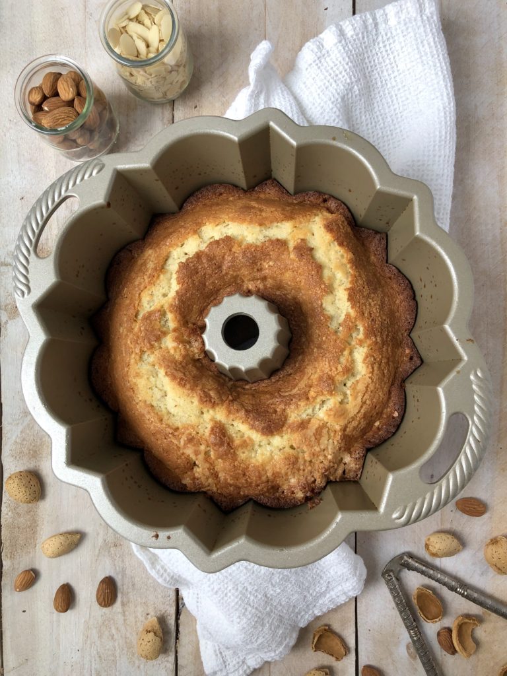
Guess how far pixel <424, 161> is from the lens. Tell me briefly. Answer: The z-distance from the camera to pixel <424, 161> is 55.8cm.
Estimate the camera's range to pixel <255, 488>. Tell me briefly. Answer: The depth of pixel <255, 488> is 50.3cm.
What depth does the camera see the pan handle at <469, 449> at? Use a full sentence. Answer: Relative to the camera, the pan handle at <469, 449> sits at a depth of 46.5cm.
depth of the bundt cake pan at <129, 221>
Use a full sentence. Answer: In camera coordinates, the bundt cake pan at <129, 221> has a depth of 51.5cm.
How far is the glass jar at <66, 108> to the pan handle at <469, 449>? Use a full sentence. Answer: distance from the glass jar at <66, 108> to the pan handle at <469, 449> is roughly 34.7cm
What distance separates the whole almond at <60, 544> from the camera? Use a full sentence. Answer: The distance between the camera and the whole almond at <60, 544> comes out to 58.2cm.
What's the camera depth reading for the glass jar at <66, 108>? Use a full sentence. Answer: The glass jar at <66, 108> has a depth from the camera of 55.2cm.
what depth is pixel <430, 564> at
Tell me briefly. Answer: The depth of pixel <430, 564> is 58.0cm.
